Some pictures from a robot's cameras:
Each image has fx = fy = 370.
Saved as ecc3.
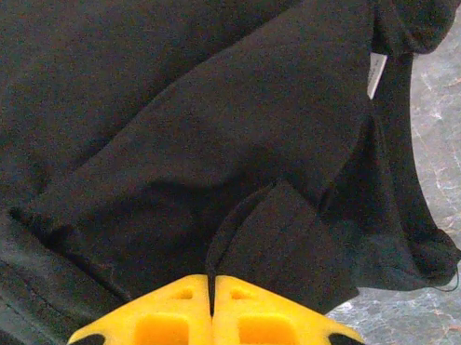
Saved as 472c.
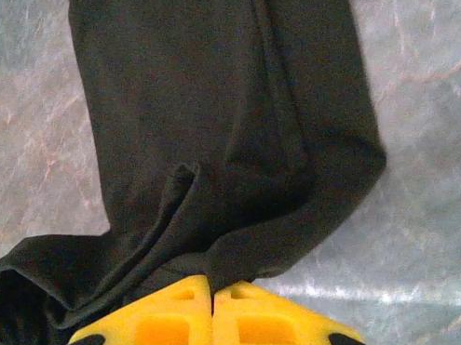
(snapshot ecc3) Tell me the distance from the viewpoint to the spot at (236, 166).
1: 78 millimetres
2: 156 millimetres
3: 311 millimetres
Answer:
2: 156 millimetres
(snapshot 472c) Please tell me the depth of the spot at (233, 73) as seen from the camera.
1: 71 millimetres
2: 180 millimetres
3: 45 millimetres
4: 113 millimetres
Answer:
2: 180 millimetres
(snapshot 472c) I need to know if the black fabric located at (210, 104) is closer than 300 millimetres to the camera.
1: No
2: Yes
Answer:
2: Yes
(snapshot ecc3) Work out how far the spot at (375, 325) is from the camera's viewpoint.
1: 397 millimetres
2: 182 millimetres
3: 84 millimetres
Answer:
2: 182 millimetres
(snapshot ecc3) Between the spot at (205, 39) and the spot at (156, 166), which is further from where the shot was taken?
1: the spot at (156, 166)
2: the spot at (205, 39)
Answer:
2: the spot at (205, 39)
